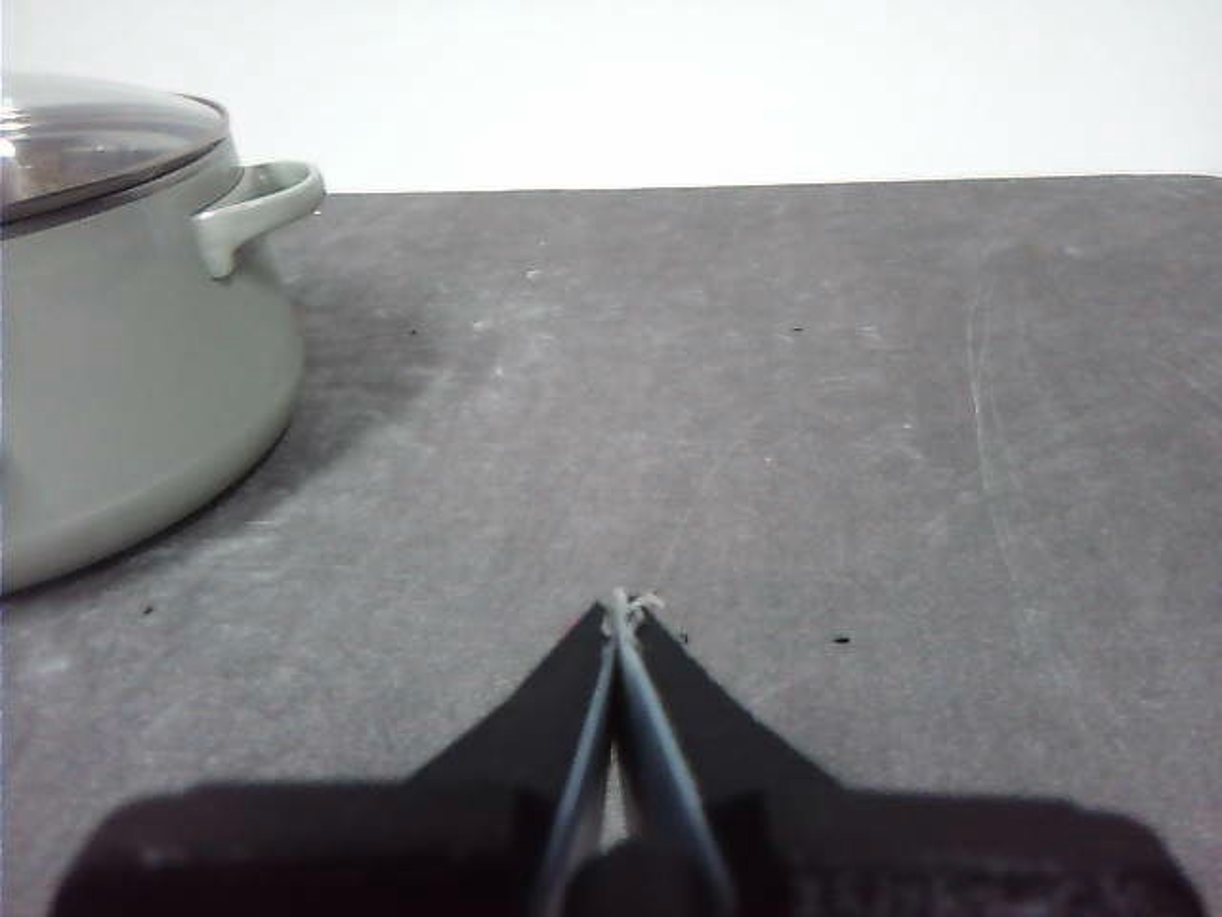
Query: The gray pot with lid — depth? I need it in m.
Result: 0.304 meters
